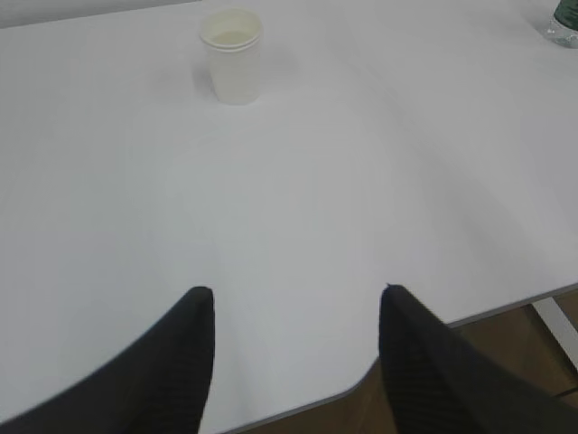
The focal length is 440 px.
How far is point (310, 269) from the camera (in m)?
0.399
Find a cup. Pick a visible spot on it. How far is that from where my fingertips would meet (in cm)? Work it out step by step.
Where the fingertips would meet: pixel (297, 319), depth ≈ 12.0 cm
Cup: pixel (233, 54), depth ≈ 47.0 cm
Ahead = object depth − fingertip depth = 47.0 − 12.0 = 35.0 cm
Right of the fingertips ≈ -6.1 cm
Down from the fingertips ≈ -18.7 cm
Straight-line distance = √(ahead² + right² + down²) = √(35.0² + (-6.1)² + (-18.7)²) = 40.1 cm
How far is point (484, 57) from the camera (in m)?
0.592
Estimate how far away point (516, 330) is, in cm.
107.0
